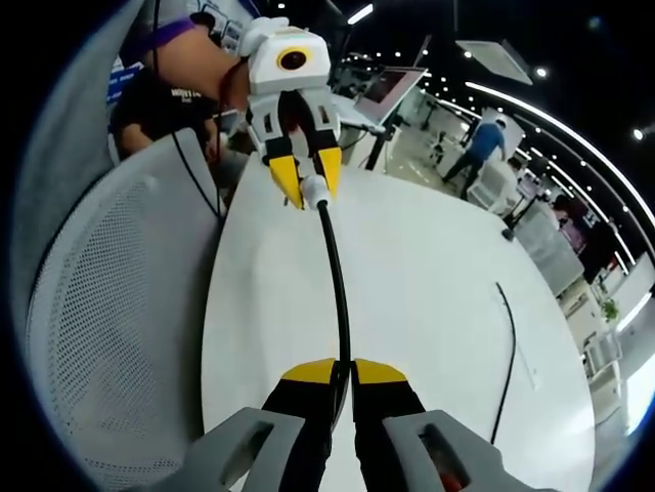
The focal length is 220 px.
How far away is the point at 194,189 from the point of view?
0.845 ft

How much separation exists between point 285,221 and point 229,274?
14.3cm

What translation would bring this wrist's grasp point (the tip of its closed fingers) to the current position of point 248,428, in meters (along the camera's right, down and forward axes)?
(-0.030, -0.011, -0.081)

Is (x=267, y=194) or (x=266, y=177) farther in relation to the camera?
(x=266, y=177)

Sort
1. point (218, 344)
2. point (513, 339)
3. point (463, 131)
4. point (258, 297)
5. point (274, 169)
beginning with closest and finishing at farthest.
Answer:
1. point (274, 169)
2. point (218, 344)
3. point (258, 297)
4. point (513, 339)
5. point (463, 131)

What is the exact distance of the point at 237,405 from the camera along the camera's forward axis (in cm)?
16.3

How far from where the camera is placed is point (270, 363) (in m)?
0.207

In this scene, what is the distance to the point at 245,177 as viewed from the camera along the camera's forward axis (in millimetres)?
432

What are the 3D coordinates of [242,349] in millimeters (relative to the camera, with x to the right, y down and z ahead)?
(-105, 102, 207)

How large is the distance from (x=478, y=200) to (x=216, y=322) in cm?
297.4

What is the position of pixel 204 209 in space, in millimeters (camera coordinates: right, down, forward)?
(-206, -71, 285)

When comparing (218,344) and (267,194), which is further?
(267,194)

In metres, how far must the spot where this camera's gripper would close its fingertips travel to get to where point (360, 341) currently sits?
0.144

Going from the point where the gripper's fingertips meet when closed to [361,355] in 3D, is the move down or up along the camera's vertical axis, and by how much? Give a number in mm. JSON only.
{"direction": "down", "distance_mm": 61}

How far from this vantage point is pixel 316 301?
28.2 centimetres

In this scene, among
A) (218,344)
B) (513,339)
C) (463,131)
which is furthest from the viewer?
(463,131)

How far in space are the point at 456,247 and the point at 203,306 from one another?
22.27 inches

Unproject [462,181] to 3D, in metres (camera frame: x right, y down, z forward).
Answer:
(2.257, -1.334, 3.306)

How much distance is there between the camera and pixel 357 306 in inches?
11.64

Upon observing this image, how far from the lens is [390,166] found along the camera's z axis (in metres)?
3.110

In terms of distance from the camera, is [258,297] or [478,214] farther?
[478,214]

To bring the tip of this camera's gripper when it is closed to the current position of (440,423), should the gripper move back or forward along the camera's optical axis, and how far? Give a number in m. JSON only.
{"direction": "back", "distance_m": 0.080}

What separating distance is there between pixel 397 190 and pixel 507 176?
7.631 ft

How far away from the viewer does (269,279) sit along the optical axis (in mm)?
282

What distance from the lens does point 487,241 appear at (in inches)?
24.69

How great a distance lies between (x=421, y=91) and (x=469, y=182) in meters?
3.532

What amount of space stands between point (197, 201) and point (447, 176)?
402.4 centimetres
